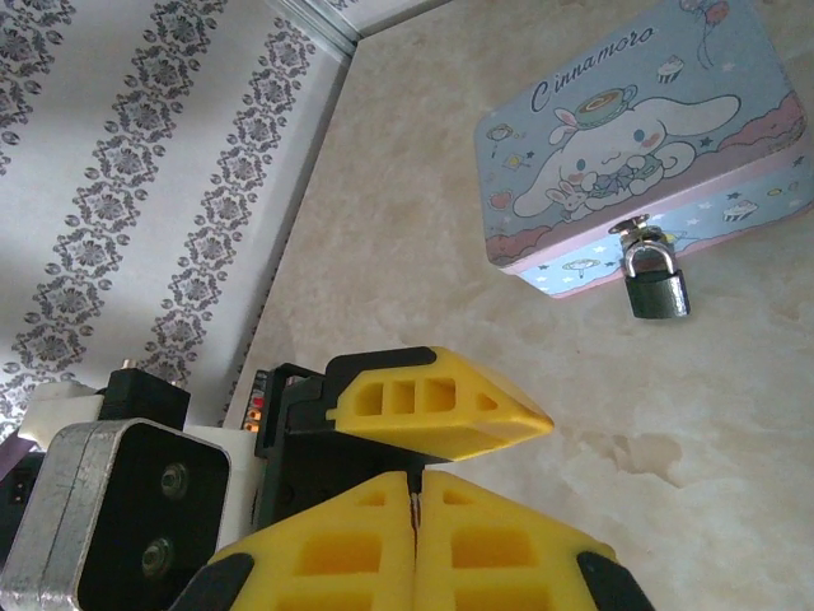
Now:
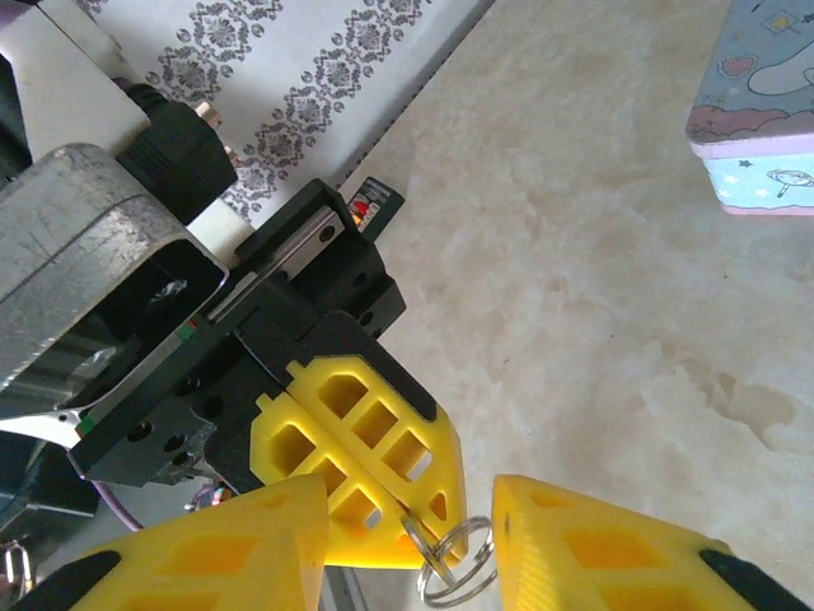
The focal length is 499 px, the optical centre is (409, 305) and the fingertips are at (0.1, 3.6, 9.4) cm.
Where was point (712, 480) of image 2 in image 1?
[653, 536]
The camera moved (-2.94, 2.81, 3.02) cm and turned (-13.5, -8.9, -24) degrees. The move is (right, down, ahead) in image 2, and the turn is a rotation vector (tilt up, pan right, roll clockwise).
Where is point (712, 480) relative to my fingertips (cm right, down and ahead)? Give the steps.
Match in image 1: (653, 536)
Lens distortion: small
With the camera's turn undone = (653, 536) rotated by (13.5, 8.9, 24) degrees = (632, 509)
Disparity in x = 632 − 712 = -80 px
Pixels from centre = 632 − 409 = 223 px
Depth = (focal length × move right − pixels from centre × move ahead) / disparity = (499 × (-2.94) − 223 × 3.02) / (-80) = (-1467.06 − 673.46) / (-80) = -2140.52 / (-80) = 26.8 cm
Right of the camera ≈ 16.5 cm
Down from the camera ≈ 9.5 cm
From the fingertips = (right, down, depth) − fingertips = (16.5, 9.5, 26.8) − (0.1, 3.6, 9.4) = (16.4, 5.9, 17.4) cm
Between the fingers? no
